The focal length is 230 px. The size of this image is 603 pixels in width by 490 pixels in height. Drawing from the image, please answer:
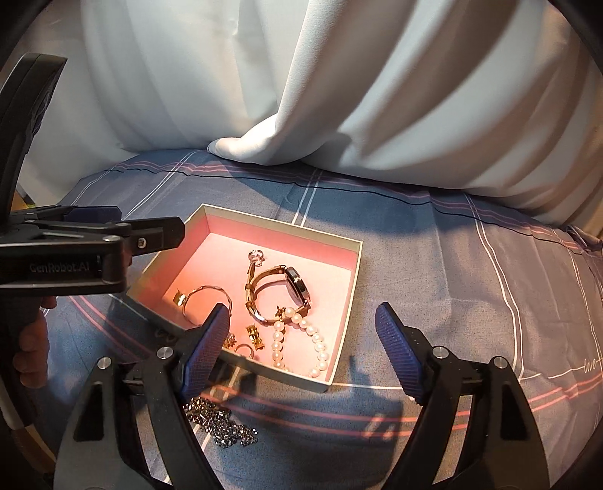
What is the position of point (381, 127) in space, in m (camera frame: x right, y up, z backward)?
(0.099, 0.143, -0.250)

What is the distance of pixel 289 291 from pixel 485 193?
0.405 meters

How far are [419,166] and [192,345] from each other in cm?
33.5

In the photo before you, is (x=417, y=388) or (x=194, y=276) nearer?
(x=417, y=388)

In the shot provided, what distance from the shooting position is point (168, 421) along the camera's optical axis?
1.65 inches

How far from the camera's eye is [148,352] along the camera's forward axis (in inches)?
7.00

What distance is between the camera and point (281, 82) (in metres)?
0.291

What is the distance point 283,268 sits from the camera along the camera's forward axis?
23.0 centimetres

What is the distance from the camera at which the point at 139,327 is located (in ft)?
0.642

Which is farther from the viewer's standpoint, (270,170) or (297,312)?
(270,170)

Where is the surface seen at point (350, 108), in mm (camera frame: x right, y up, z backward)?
(59, 163, -242)

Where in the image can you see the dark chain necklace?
[221, 426]

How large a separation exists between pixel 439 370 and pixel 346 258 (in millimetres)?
200

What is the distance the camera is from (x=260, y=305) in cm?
23.5

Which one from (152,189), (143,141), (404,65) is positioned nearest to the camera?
(404,65)

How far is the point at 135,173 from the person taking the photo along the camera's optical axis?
1.484 ft

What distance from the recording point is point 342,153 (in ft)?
1.051

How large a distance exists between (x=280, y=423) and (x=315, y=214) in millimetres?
269
